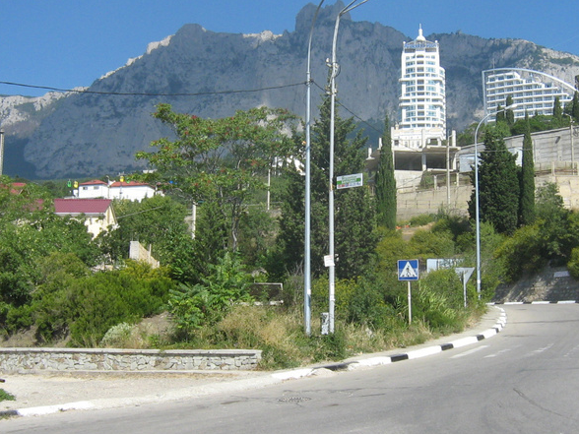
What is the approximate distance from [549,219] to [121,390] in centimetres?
5181

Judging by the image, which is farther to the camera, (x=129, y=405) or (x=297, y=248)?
(x=297, y=248)

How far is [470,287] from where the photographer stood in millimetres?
34130

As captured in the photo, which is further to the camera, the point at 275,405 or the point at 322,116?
the point at 322,116

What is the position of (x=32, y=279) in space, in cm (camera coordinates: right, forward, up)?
(-968, 2562, -236)

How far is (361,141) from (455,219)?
35030 mm

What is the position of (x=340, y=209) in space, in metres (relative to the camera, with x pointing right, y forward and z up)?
(2.35, 31.16, 0.37)

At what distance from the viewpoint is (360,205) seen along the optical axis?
108ft

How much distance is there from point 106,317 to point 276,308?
5141 mm

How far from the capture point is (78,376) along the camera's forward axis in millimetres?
15990

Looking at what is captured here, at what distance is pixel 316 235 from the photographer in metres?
30.9

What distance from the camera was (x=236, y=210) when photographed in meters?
34.9

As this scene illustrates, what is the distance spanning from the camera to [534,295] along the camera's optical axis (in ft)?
192

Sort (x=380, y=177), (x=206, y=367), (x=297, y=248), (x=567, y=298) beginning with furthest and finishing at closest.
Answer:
(x=380, y=177) → (x=567, y=298) → (x=297, y=248) → (x=206, y=367)

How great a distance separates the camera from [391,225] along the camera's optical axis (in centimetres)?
6567

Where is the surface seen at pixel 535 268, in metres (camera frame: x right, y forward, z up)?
(21.56, 58.86, -4.49)

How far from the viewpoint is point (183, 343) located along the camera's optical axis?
16.6m

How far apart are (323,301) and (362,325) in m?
1.65

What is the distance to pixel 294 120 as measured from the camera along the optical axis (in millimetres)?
41793

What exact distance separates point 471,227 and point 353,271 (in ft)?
107

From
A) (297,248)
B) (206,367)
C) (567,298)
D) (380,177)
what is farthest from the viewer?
(380,177)

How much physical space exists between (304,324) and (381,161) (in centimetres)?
5487

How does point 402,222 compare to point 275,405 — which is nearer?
point 275,405
